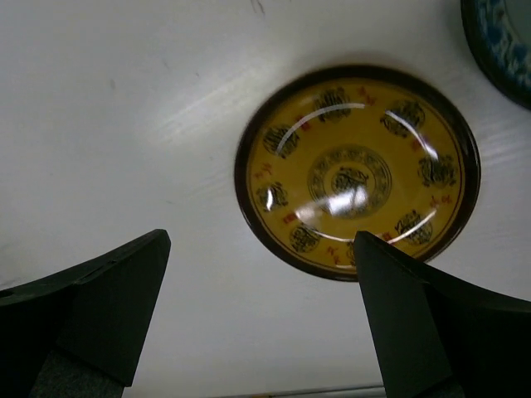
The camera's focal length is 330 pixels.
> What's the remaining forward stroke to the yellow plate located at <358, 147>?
Around 3.1 inches.
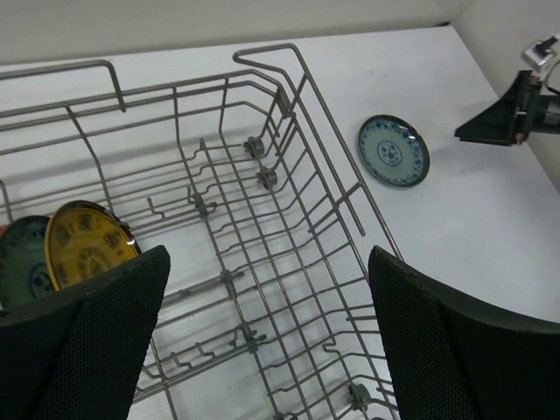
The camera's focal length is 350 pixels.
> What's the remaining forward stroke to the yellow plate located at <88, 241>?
Around 4.9 inches.
